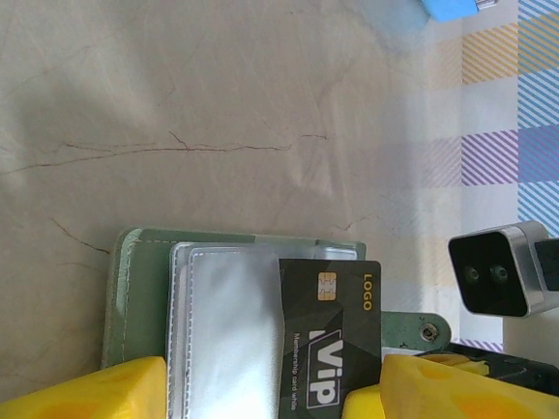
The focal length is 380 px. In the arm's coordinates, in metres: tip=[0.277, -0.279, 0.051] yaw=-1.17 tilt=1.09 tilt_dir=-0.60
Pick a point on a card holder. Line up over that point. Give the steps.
Card holder: pixel (227, 318)
Where the gripper would land: (206, 363)
Offset right in the image ≈ 0.009 m
Offset up in the image ≈ 0.010 m
Image right, in the arm's axes = (cos(yaw), sin(yaw)) = (cos(-1.17), sin(-1.17)) = (0.390, -0.921)
Image up, in the arm's axes = (-sin(yaw), cos(yaw)) = (0.921, 0.390)
Move = offset right × image right + offset up × image up = 0.009 × (0.390, -0.921) + 0.010 × (0.921, 0.390) = (0.013, -0.004) m
Target = tip + move = (0.277, -0.279) + (0.013, -0.004) = (0.290, -0.283) m
Length of the move = √(0.013² + (-0.004)²) = 0.014 m
Lined up to begin with (within 0.02 m)? 0.014 < 0.02, so yes
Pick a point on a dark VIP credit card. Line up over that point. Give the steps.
Dark VIP credit card: pixel (330, 296)
Where the gripper would land: (206, 363)
Offset right in the image ≈ 0.058 m
Offset up in the image ≈ 0.012 m
Image right, in the arm's axes = (cos(yaw), sin(yaw)) = (cos(-1.17), sin(-1.17)) = (0.390, -0.921)
Image up, in the arm's axes = (-sin(yaw), cos(yaw)) = (0.921, 0.390)
Move = offset right × image right + offset up × image up = 0.058 × (0.390, -0.921) + 0.012 × (0.921, 0.390) = (0.034, -0.049) m
Target = tip + move = (0.277, -0.279) + (0.034, -0.049) = (0.311, -0.328) m
Length of the move = √(0.034² + (-0.049)²) = 0.060 m
Lined up to begin with (within 0.02 m)? 0.060 ≥ 0.02, so no
